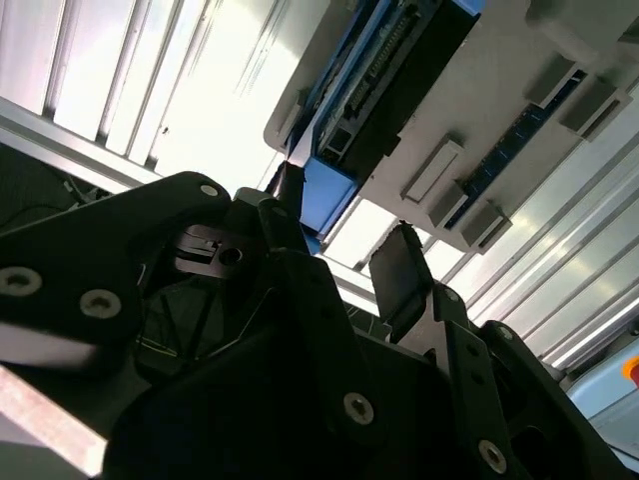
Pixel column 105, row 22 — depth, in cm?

26.4 centimeters.

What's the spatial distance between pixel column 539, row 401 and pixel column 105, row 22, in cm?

31.8 centimeters.

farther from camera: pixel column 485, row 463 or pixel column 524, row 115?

Pixel column 524, row 115.

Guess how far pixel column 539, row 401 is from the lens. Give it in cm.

9.6 centimeters.

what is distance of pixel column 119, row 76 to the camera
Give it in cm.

28.2 centimeters.

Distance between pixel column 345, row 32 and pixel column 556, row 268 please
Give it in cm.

28.5 centimeters.

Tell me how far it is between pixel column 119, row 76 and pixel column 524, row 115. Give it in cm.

29.3 centimeters.

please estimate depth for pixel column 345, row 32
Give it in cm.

25.4 centimeters.

